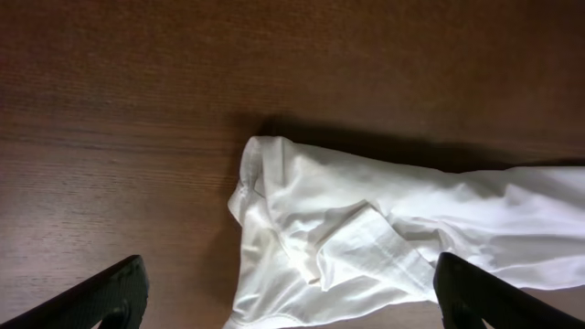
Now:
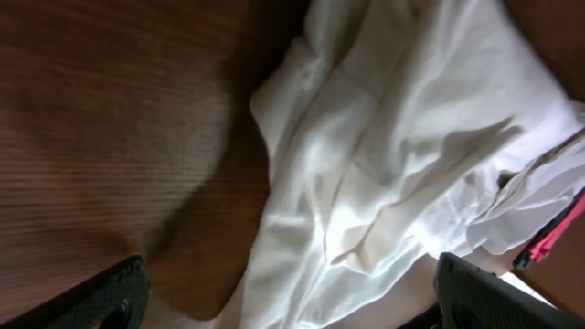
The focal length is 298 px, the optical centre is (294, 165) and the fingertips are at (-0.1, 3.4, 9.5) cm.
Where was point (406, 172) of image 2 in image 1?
[301, 230]
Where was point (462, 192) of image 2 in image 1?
[396, 242]
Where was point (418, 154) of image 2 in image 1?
[303, 220]
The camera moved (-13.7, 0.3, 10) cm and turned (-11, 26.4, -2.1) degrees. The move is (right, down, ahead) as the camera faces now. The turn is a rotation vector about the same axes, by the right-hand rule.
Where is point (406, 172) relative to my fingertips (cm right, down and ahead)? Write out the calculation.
In image 1: (301, 230)
Lens distortion: small
Without the rotation = (301, 230) rotated by (11, -26.4, 2.1) degrees = (154, 172)
Disparity in x = 154 - 406 = -252 px
Pixels from centre = 154 - 294 = -140 px
Depth = (focal length * move right - pixels from centre * move ahead) / disparity = (298 * (-13.7) - (-140) * 10) / (-252) = (-4082.6 - (-1400)) / (-252) = -2682.6 / (-252) = 10.6 cm
Right of the camera = (x - centre x) * depth / focal length = (406 - 294) * 10.6 / 298 = 4.0 cm
Down from the camera = (y - centre y) * depth / focal length = (172 - 165) * 10.6 / 298 = 0.2 cm
Offset = (right, down, depth) - fingertips = (4.0, 0.2, 10.6) - (-0.1, 3.4, 9.5) = (4.1, -3.2, 1.1) cm
Would the fingertips close on that exact spot? no
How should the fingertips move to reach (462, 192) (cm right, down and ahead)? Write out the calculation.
In image 1: (396, 242)
Lens distortion: small
Without the rotation = (396, 242) rotated by (11, -26.4, 2.1) degrees = (252, 181)
Disparity in x = 252 - 462 = -210 px
Pixels from centre = 252 - 294 = -42 px
Depth = (focal length * move right - pixels from centre * move ahead) / disparity = (298 * (-13.7) - (-42) * 10) / (-210) = (-4082.6 - (-420)) / (-210) = -3662.6 / (-210) = 17.4 cm
Right of the camera = (x - centre x) * depth / focal length = (462 - 294) * 17.4 / 298 = 9.8 cm
Down from the camera = (y - centre y) * depth / focal length = (192 - 165) * 17.4 / 298 = 1.6 cm
Offset = (right, down, depth) - fingertips = (9.8, 1.6, 17.4) - (-0.1, 3.4, 9.5) = (9.9, -1.8, 7.9) cm
Would the fingertips close on that exact spot? no
